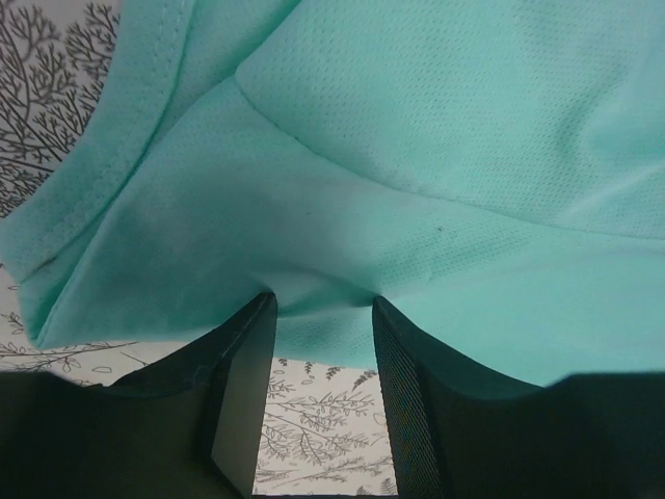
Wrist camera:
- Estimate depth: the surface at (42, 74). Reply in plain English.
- Around 92 mm.
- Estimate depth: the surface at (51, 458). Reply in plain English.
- Around 35 mm.
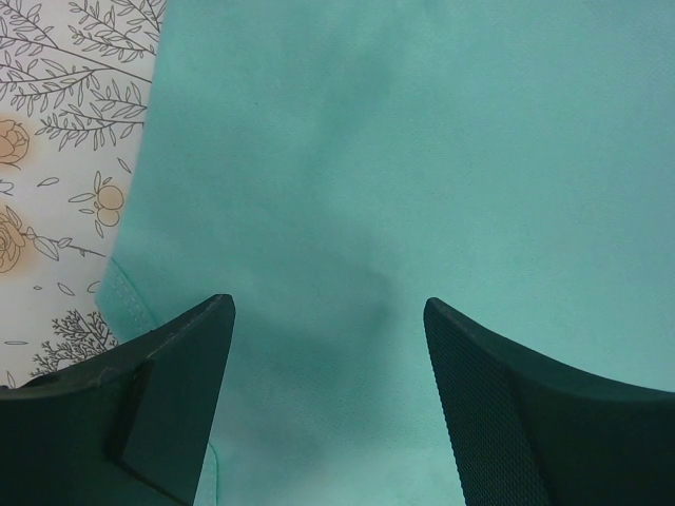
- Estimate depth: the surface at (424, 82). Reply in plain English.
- Around 163 mm.
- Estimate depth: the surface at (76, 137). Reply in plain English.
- Around 159 mm.
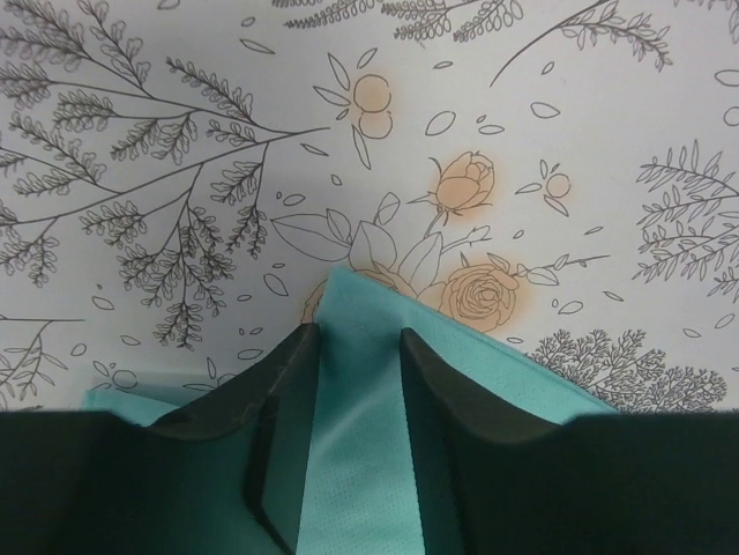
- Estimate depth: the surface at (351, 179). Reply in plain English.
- Around 135 mm.
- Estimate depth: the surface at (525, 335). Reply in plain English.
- Around 159 mm.
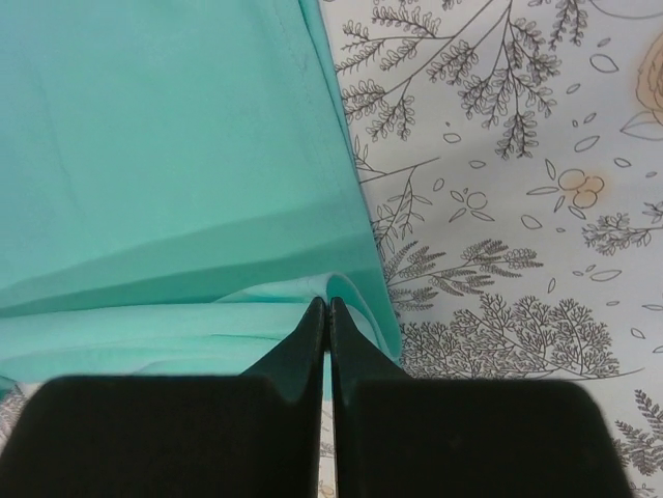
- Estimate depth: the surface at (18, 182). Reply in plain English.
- Around 262 mm.
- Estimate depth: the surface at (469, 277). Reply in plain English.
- Around 191 mm.
